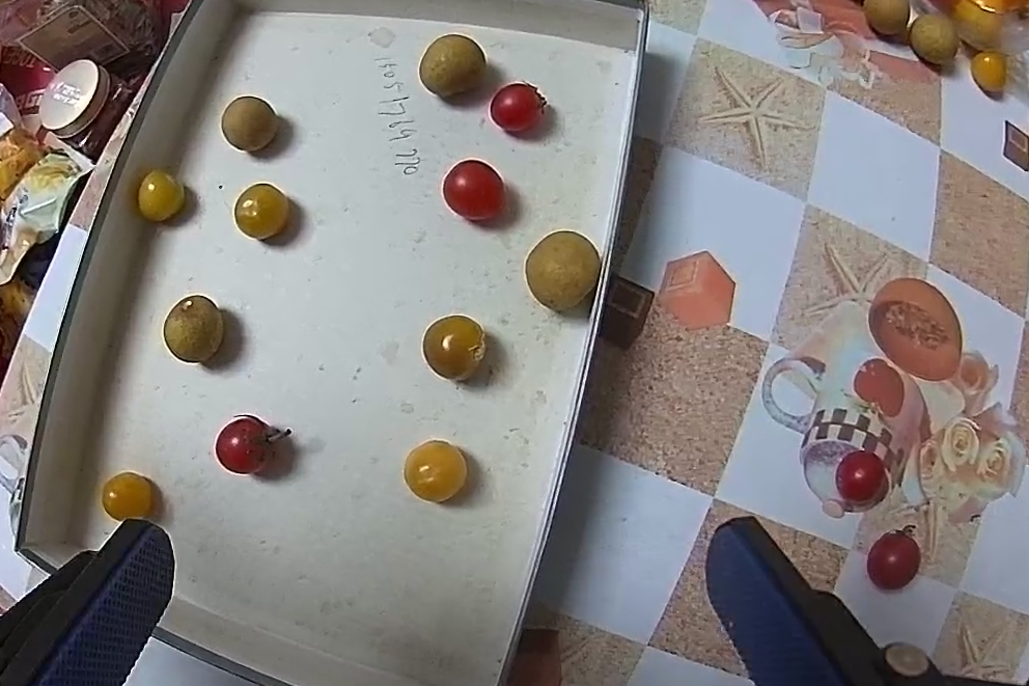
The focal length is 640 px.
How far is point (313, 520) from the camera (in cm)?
23.9
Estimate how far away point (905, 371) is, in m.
0.213
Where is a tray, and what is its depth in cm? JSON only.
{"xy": [358, 597], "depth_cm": 23.2}
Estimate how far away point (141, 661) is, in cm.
23.9
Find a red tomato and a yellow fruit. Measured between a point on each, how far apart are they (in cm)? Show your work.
Red tomato: pixel (473, 189), depth ≈ 23.3 cm
Yellow fruit: pixel (162, 194), depth ≈ 25.8 cm
Offset in the image plane ≈ 13.5 cm
Depth offset = 25.8 - 23.3 = 2.5 cm
Straight-line distance = √(offset in the image plane² + depth offset²) = √(13.5² + 2.5²) = 13.7 cm
